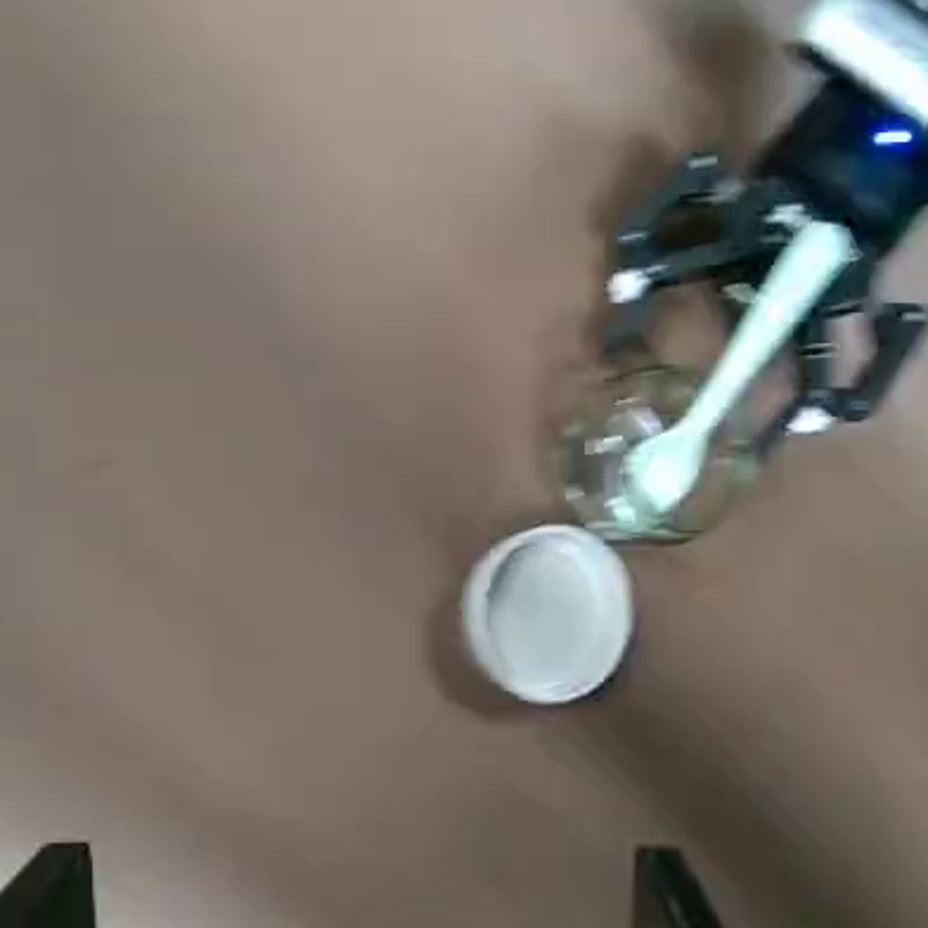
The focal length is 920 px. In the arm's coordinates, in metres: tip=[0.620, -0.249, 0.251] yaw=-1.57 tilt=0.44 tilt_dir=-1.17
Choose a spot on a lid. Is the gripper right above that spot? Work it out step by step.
Lid: at (550, 611)
Spot straight below the gripper: (173, 703)
Gap right in the image ≈ 0.176 m
Gap up in the image ≈ 0.039 m
Image right, in the arm's axes = (cos(yaw), sin(yaw)) = (cos(-1.57), sin(-1.57)) = (0.001, -1.000)
Image up, in the arm's axes = (-sin(yaw), cos(yaw)) = (1.000, 0.001)
Move = gap right × image right + gap up × image up = 0.176 × (0.001, -1.000) + 0.039 × (1.000, 0.001) = (0.039, -0.176) m
Goal = tip + move = (0.620, -0.249) + (0.039, -0.176) = (0.659, -0.425) m
Length of the move = √(0.039² + (-0.176)²) = 0.180 m
Lined up (within 0.02 m)? 0.180 ≥ 0.02, so no
